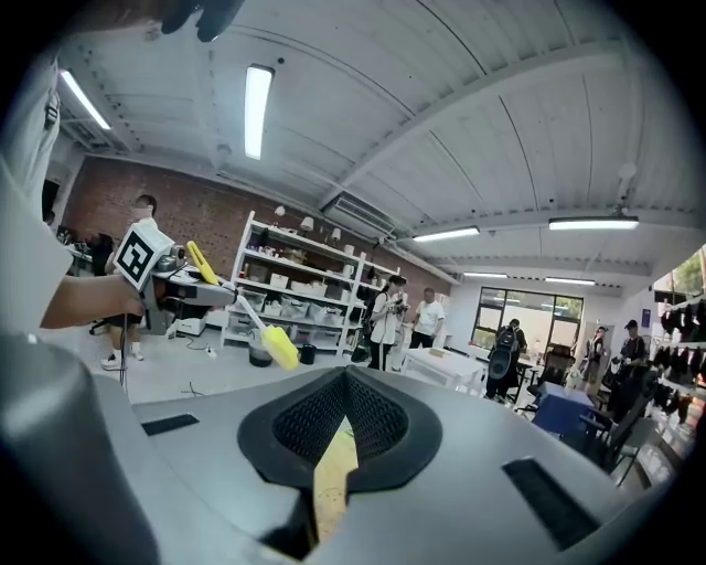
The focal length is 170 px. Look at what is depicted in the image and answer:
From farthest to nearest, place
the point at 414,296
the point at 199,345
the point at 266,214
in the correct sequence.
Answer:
the point at 414,296
the point at 266,214
the point at 199,345

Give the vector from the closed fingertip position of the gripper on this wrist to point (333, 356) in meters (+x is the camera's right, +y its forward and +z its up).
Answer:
(-0.291, 2.691, -1.228)

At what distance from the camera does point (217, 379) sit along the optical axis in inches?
51.97

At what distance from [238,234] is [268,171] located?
1181mm

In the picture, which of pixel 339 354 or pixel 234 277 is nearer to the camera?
pixel 234 277

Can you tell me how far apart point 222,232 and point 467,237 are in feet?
14.928

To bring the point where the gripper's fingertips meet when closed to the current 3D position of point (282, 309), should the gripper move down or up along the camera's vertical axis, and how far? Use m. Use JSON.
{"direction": "down", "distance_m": 0.321}

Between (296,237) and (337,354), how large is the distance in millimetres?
2113

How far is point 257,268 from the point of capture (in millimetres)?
2167

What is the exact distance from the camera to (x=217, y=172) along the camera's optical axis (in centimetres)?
208.0

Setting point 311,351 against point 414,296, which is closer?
point 311,351

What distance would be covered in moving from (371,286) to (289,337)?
1.693 metres

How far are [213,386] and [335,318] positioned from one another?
6.299 feet

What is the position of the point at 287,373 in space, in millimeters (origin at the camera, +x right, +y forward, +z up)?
(-805, 1907, -1137)

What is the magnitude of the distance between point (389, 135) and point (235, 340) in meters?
3.389

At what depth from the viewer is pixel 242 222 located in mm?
2475

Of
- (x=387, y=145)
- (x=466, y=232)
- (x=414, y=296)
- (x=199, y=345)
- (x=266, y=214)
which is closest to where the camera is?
(x=387, y=145)

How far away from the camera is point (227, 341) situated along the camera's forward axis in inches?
84.60

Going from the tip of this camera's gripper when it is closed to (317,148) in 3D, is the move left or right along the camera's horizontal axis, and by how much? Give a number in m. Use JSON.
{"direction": "left", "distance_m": 0.416}

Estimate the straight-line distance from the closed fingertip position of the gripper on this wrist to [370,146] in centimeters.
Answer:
219.4

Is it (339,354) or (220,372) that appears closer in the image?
(220,372)

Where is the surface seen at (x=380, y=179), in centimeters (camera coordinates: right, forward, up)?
(42.1, 214.6, 150.5)

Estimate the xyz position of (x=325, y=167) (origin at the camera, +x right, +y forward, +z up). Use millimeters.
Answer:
(-353, 2094, 1678)

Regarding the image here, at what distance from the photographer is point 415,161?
5.348ft

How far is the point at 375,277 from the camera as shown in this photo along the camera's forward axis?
3379 millimetres

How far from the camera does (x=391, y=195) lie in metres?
2.477

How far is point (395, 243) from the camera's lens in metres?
3.664
